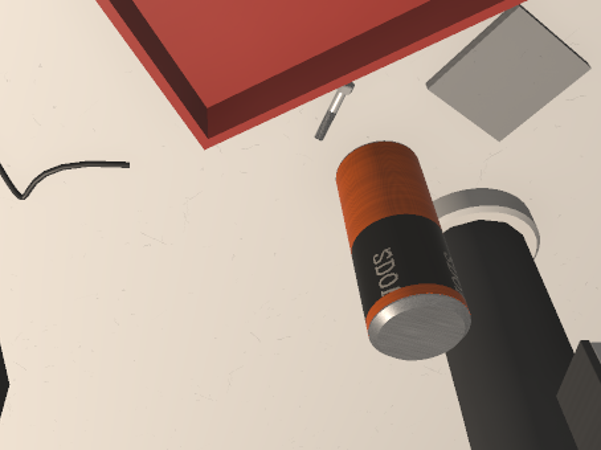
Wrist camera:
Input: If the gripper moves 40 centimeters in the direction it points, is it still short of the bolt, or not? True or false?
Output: False.
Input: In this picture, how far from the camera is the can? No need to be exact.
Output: 42 centimeters.
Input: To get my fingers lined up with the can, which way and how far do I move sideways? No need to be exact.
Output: Right 8 centimeters.
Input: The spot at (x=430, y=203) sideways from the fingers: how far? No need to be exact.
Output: Right 11 centimeters.
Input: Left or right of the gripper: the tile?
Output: Right.
